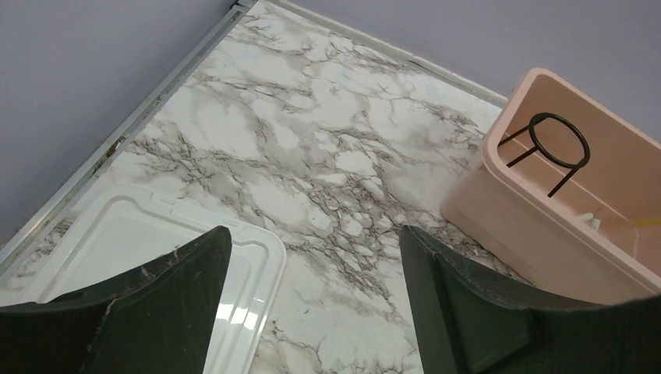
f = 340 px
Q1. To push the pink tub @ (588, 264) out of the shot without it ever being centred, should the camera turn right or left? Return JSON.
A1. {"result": "left"}

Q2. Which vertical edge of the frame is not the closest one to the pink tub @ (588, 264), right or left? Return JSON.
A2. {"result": "left"}

